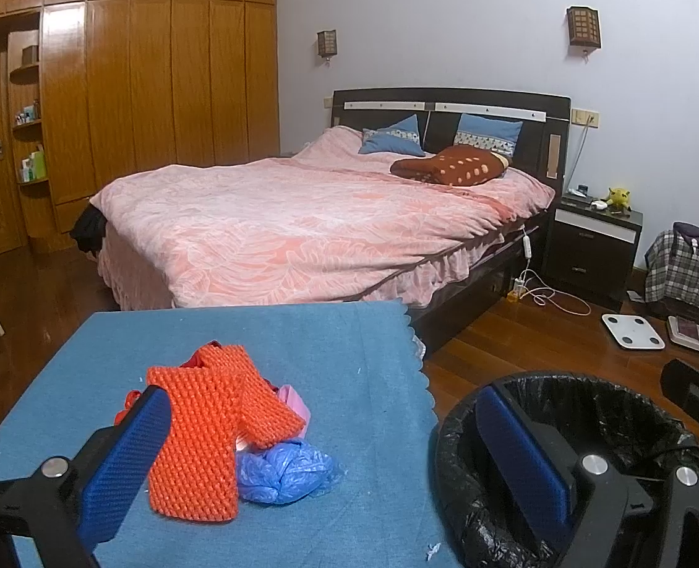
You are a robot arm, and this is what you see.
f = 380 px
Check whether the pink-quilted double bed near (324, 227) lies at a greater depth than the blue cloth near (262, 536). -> Yep.
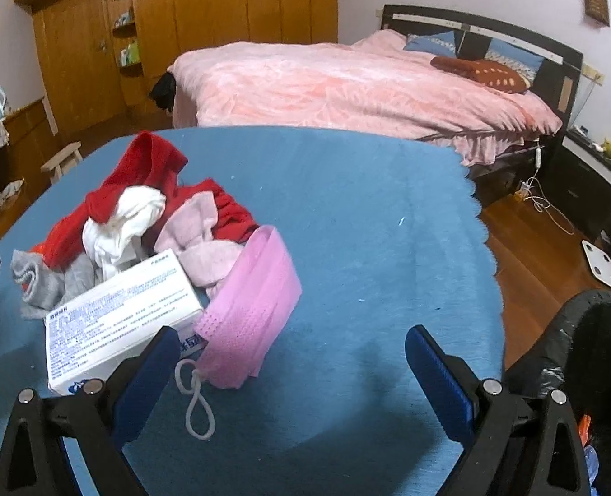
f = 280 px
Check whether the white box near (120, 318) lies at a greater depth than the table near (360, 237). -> Nope.
